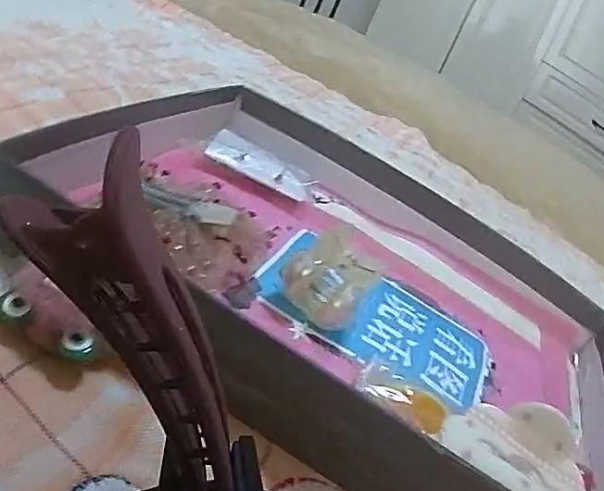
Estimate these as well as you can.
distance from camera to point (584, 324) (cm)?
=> 34.8 cm.
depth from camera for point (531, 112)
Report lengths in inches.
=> 97.5 in.
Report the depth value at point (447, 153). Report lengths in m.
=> 0.684 m.
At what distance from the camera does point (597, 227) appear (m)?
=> 0.825 m.
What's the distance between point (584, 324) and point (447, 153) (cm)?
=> 37.3 cm.
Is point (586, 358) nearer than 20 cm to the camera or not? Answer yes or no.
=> No.
